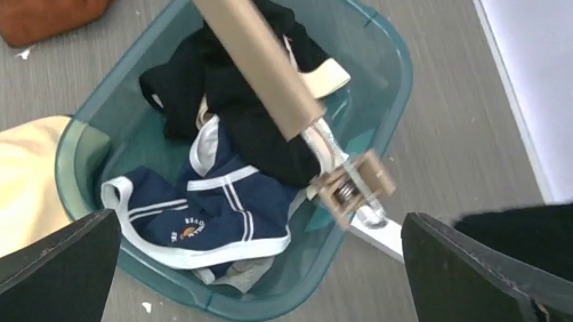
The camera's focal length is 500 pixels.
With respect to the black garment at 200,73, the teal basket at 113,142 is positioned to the left in the frame.
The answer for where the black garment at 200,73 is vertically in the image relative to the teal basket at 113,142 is up.
